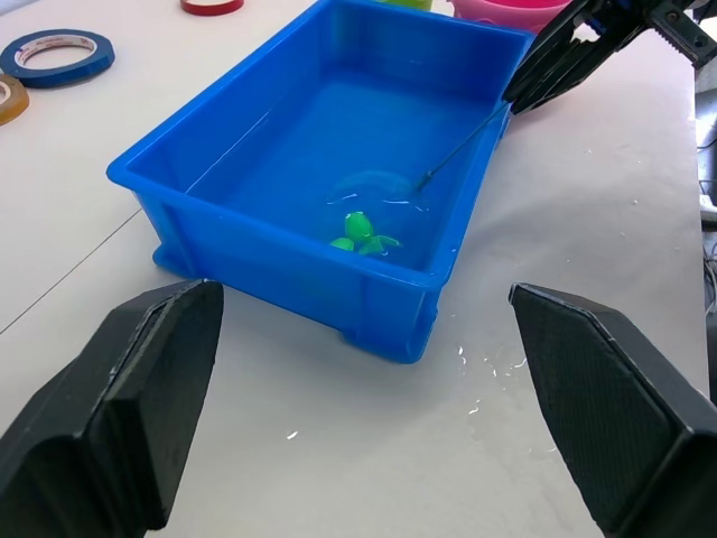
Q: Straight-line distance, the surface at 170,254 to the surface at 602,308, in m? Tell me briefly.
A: Approximately 0.258 metres.
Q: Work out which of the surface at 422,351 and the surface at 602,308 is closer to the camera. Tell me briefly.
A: Pretty sure it's the surface at 602,308.
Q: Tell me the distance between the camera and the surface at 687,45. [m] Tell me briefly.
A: About 0.220 metres.
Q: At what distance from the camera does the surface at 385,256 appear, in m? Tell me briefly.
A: 0.286 metres from the camera.
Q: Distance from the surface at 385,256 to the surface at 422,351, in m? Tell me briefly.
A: Best guess: 0.070 metres.
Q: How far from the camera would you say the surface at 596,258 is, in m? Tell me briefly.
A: About 0.305 metres.
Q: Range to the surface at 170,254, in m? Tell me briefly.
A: Close to 0.277 metres.
